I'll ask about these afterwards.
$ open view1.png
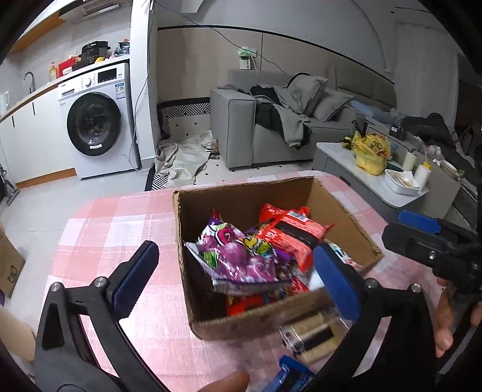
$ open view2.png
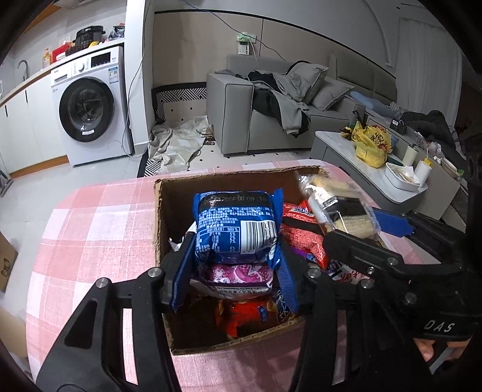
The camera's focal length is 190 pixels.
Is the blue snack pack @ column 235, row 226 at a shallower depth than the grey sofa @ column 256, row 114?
yes
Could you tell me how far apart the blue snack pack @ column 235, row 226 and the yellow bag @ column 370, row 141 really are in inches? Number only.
46.3
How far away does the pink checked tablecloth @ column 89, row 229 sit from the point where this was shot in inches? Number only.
12.1
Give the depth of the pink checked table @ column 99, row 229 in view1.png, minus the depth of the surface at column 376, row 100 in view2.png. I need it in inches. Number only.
-71.0
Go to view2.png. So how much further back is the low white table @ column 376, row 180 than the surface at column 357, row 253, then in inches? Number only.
28.4
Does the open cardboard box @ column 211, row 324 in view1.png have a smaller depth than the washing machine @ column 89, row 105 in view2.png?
yes
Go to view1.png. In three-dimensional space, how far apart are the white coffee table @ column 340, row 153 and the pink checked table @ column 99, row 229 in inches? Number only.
55.8
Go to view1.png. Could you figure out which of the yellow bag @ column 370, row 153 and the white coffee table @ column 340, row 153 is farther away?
white coffee table
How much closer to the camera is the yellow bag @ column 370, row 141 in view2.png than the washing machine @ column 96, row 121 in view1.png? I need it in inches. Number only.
11.4
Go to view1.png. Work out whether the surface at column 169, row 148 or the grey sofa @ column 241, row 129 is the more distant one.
surface at column 169, row 148
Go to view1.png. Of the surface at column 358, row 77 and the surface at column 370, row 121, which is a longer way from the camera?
surface at column 358, row 77
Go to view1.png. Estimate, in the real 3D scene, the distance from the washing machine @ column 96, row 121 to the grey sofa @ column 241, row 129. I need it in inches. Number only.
48.5
